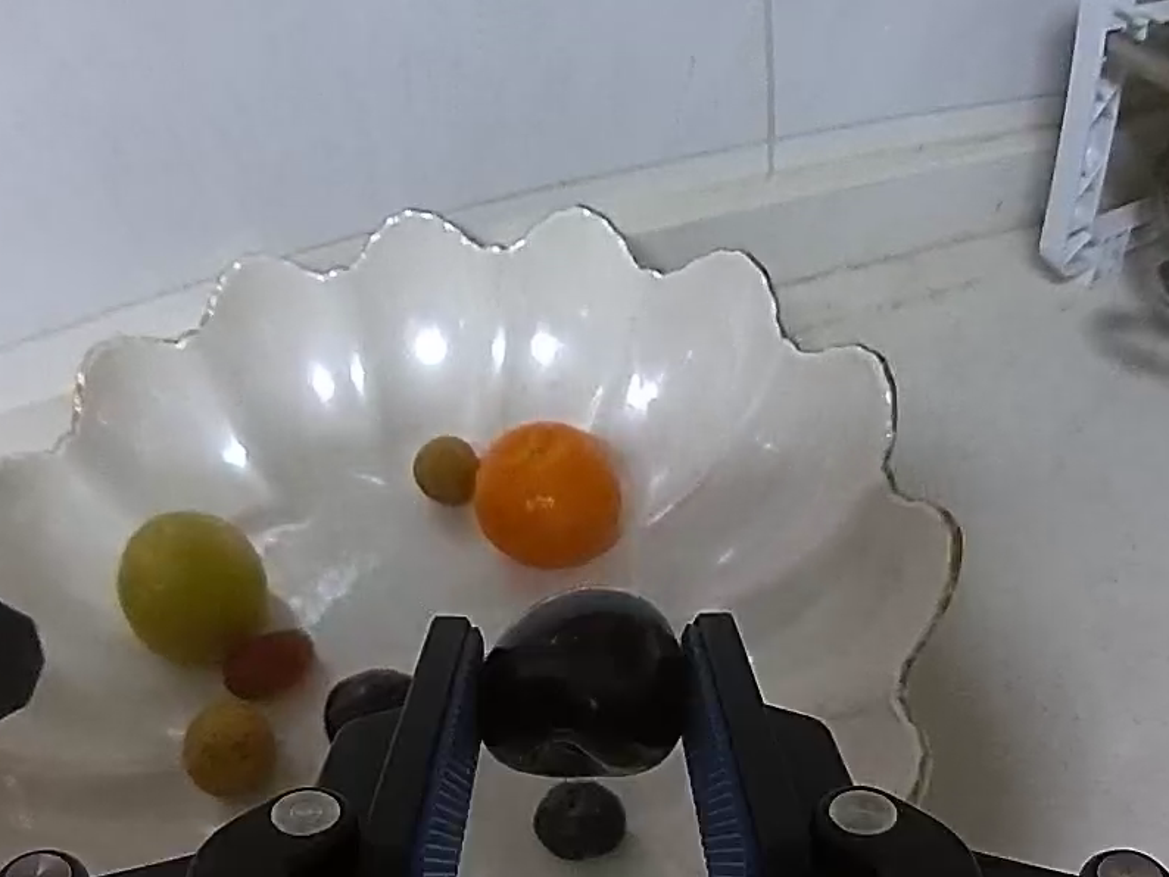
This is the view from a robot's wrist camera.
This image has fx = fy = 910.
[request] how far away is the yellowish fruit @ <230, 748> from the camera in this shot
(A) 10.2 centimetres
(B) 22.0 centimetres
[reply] (B) 22.0 centimetres
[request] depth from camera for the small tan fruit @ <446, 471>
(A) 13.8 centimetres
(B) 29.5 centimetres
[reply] (B) 29.5 centimetres
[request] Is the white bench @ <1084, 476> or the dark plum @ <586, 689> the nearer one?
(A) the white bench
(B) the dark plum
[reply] (B) the dark plum
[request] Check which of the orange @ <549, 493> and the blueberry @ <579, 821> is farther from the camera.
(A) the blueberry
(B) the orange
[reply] (B) the orange
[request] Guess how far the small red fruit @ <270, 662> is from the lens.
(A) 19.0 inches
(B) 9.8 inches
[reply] (B) 9.8 inches
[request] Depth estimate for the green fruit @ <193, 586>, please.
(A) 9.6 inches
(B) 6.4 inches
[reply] (A) 9.6 inches
